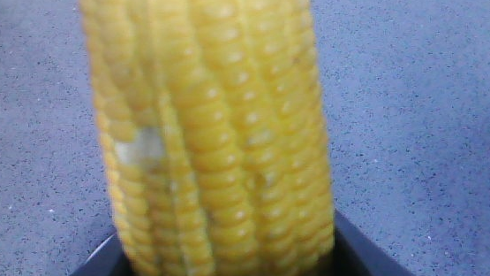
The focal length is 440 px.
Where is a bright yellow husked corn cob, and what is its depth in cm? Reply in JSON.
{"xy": [198, 24], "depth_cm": 7.7}
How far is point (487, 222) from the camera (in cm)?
40.1
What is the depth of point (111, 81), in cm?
8.2
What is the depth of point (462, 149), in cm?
43.7
